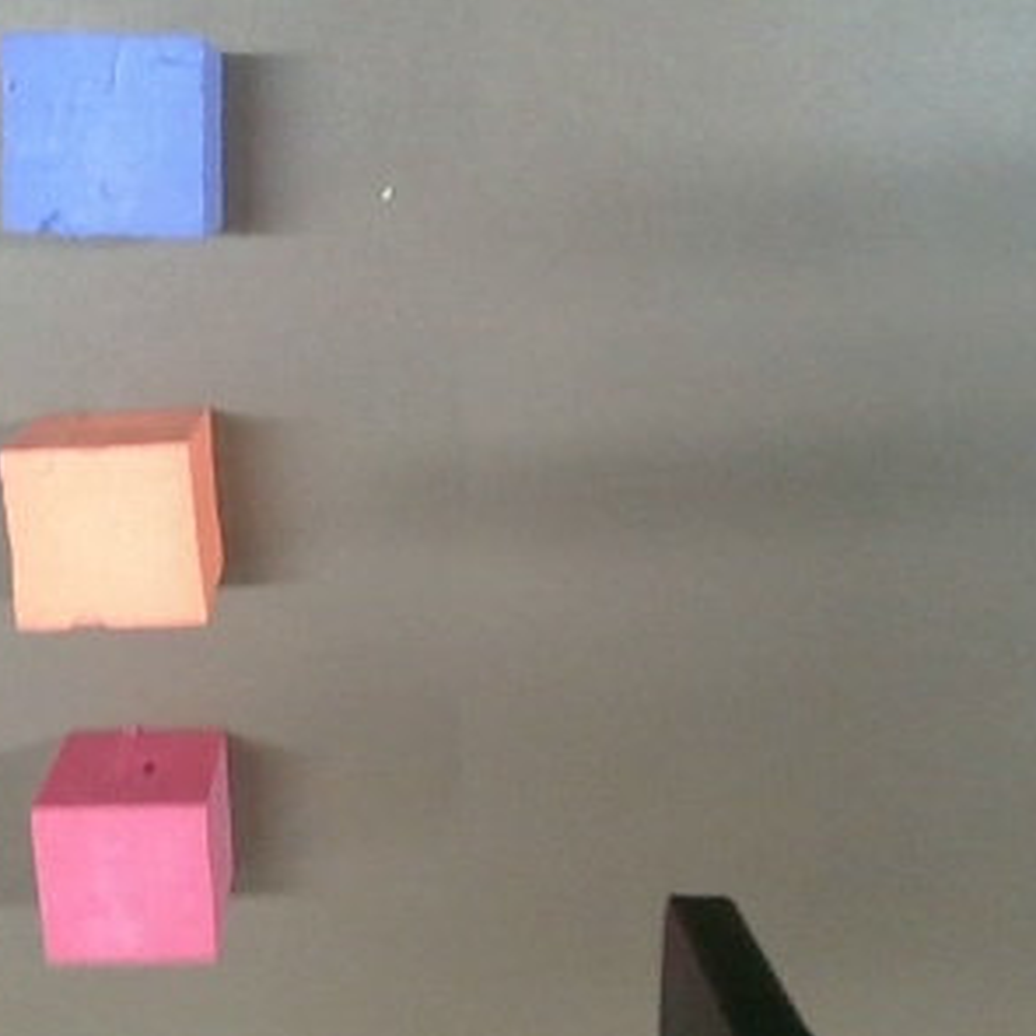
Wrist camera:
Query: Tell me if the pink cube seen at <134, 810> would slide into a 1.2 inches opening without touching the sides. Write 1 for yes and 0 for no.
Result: 0
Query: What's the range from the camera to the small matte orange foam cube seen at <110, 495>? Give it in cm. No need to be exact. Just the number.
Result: 43
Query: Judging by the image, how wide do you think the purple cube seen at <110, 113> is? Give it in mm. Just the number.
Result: 63
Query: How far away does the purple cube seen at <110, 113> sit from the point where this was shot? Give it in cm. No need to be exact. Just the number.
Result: 40
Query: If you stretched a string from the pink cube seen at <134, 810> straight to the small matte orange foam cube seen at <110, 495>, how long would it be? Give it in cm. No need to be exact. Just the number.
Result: 11
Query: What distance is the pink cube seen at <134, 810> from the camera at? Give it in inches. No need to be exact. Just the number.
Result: 18
